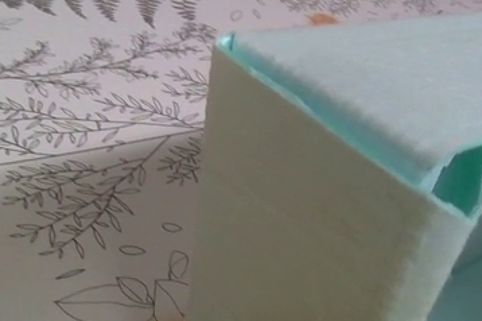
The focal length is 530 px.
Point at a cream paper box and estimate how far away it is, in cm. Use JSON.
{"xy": [373, 147], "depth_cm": 5.9}
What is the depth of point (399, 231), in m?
0.06
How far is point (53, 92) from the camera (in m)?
0.20
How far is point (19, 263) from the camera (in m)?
0.15
